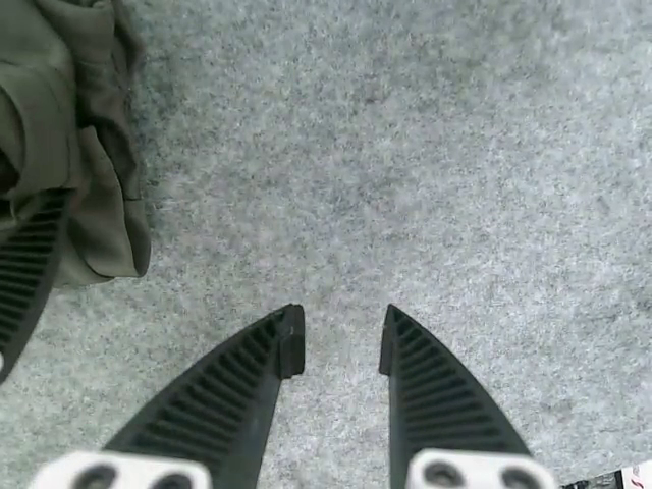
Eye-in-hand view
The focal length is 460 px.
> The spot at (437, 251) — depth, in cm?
22.0 cm
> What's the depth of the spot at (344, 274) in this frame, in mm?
219 mm
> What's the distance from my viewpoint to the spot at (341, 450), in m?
0.246 m
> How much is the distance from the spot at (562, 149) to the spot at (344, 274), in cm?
11.5 cm
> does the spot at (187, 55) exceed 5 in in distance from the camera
Yes
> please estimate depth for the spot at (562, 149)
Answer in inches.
8.3 in
